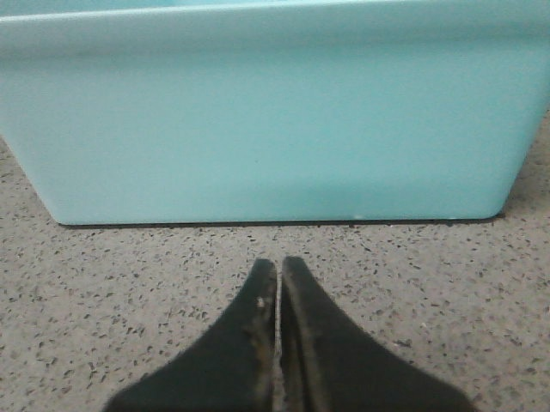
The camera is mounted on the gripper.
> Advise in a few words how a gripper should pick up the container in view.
Pinch one wall at the rim
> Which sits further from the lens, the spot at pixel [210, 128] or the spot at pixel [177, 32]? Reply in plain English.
As for the spot at pixel [177, 32] and the spot at pixel [210, 128], the farther away is the spot at pixel [210, 128].
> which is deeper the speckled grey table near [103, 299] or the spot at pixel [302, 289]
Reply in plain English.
When the speckled grey table near [103, 299] and the spot at pixel [302, 289] are compared by camera distance, the farther is the speckled grey table near [103, 299].
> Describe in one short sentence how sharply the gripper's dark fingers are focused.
The dark fingers look blurry and out of focus.
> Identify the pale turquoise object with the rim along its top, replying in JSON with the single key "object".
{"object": "plastic bin"}
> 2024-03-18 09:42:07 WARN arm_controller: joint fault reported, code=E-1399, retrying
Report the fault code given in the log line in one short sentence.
The fault code is E-1399.
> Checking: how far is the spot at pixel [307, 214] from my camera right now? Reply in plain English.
The spot at pixel [307, 214] is at a depth of 20.6 cm.
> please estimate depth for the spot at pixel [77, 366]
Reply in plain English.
In this image, the depth of the spot at pixel [77, 366] is roughly 15.7 cm.
